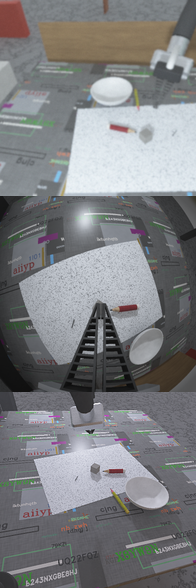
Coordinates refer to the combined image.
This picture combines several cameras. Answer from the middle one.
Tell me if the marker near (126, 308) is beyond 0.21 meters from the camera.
Yes.
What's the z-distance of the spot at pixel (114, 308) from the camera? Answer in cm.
Approx. 27 centimeters.
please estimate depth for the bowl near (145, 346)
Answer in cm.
Approx. 30 centimeters.
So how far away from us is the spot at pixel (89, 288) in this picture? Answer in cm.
Approx. 26 centimeters.
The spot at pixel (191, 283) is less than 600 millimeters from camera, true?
No.
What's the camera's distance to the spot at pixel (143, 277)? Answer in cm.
Approx. 29 centimeters.
